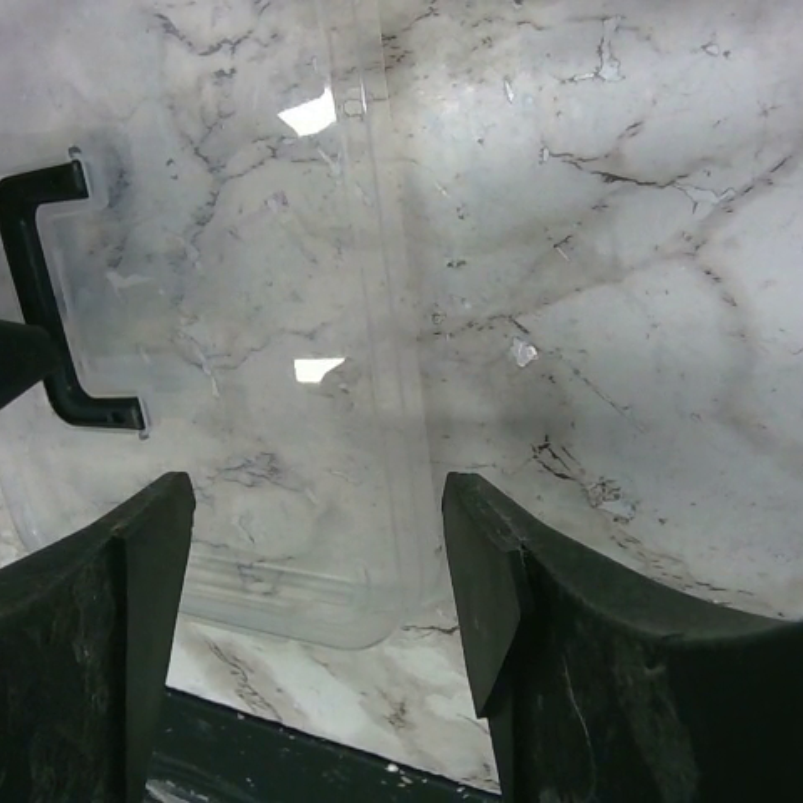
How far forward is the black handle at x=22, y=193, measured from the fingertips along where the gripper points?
That'd be 8.9 cm.
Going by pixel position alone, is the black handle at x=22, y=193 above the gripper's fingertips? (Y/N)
Y.
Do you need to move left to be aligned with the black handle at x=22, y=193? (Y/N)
Y
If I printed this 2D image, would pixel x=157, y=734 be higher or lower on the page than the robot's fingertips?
In the 2D image, pixel x=157, y=734 appears lower than the robot's fingertips.
